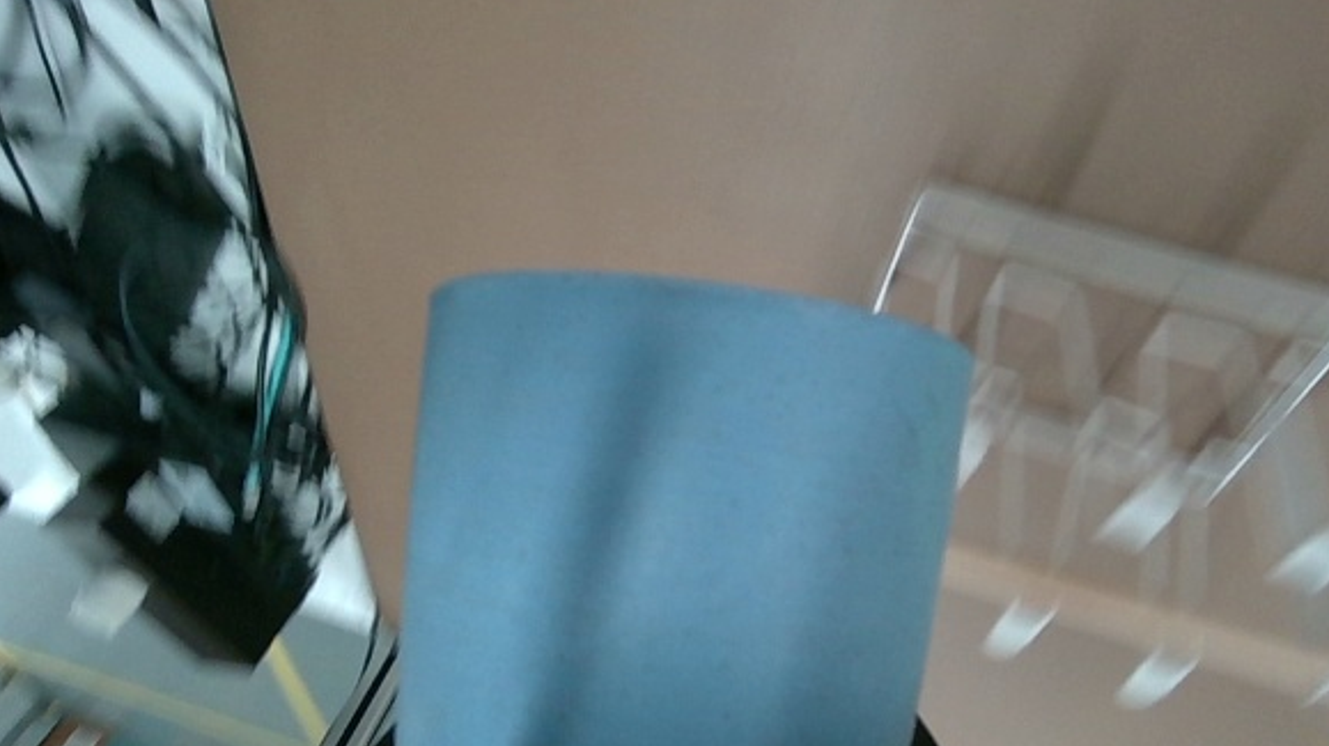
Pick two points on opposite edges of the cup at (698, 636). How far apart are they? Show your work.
Real span ≈ 6.6 cm
Edges: (405, 608), (926, 659)
Span in pixels = √((926 − 405)² + (659 − 608)²) = 523 px
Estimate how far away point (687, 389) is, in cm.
9.2
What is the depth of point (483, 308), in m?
0.099
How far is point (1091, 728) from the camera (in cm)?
76.7
